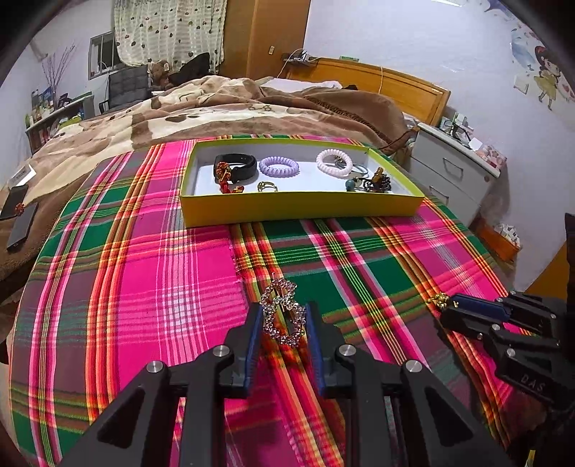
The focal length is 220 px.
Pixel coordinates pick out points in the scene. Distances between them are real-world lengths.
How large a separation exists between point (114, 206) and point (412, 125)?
121.0 cm

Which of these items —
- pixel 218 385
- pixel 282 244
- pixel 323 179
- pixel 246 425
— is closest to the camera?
pixel 218 385

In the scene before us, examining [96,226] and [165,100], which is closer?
[96,226]

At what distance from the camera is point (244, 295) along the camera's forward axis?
15.1cm

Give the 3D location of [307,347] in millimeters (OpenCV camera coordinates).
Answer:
(14, 61, 130)

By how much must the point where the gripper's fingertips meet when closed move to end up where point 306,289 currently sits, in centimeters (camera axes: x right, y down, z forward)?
(1.6, -0.6, 3.2)

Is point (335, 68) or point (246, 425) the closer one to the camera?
point (246, 425)

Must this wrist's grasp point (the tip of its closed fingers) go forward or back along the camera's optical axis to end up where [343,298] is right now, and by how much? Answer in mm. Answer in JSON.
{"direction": "forward", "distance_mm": 30}

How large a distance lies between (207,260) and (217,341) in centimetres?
6.8

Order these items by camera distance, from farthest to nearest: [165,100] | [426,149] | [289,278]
[165,100] > [426,149] > [289,278]

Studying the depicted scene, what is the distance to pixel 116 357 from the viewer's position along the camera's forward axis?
101 millimetres

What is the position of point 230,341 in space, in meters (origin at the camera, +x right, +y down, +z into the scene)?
(-0.023, 0.039, 0.088)

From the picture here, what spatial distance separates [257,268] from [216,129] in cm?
58.0

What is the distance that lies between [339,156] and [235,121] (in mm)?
485

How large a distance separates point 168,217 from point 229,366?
0.576ft

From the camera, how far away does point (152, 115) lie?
66.2cm

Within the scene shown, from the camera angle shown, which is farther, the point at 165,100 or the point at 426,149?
the point at 165,100

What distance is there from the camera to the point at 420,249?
0.705ft

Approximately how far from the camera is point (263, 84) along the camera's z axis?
1.473 m

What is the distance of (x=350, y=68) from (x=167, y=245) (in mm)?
1752

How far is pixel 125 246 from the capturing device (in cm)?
16.5

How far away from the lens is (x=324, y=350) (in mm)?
82

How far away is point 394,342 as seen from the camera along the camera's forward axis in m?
0.137

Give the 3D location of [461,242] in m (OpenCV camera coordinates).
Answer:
(0.250, -0.012, 0.240)

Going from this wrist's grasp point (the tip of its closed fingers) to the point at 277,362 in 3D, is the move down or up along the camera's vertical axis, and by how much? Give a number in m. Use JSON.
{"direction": "down", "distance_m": 0.032}

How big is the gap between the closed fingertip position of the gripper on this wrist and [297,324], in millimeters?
12

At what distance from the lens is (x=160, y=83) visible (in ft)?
4.936
